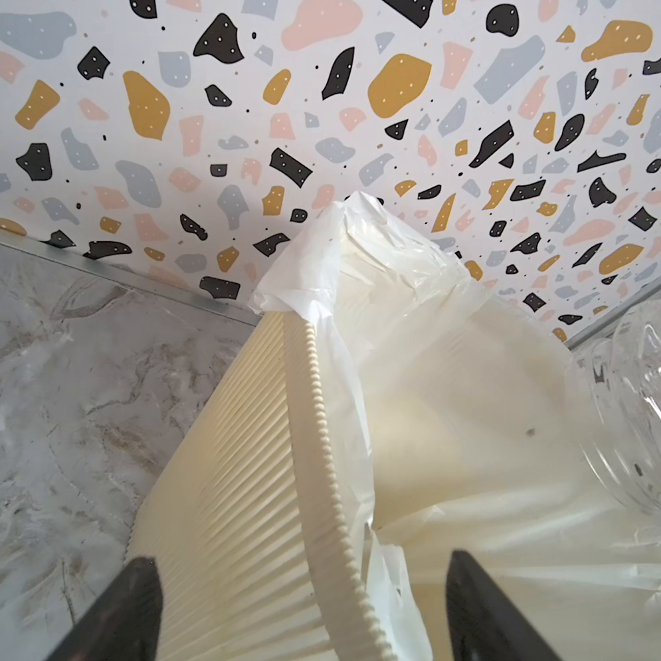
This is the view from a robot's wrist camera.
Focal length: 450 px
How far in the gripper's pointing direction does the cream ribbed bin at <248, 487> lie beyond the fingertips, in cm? 7.4 cm.
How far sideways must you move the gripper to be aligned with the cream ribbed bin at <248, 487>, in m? Left 0.023 m.
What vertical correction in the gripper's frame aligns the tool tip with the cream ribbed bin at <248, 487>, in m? Down 0.052 m.
